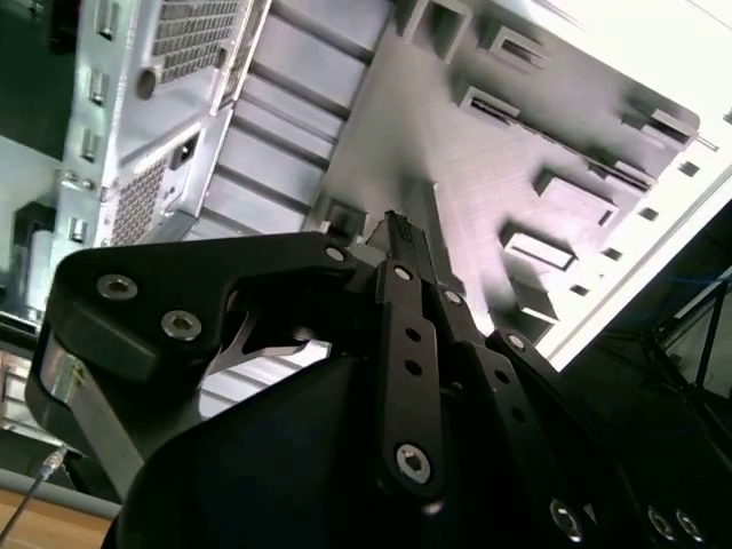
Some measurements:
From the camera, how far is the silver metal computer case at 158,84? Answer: about 17.1 centimeters
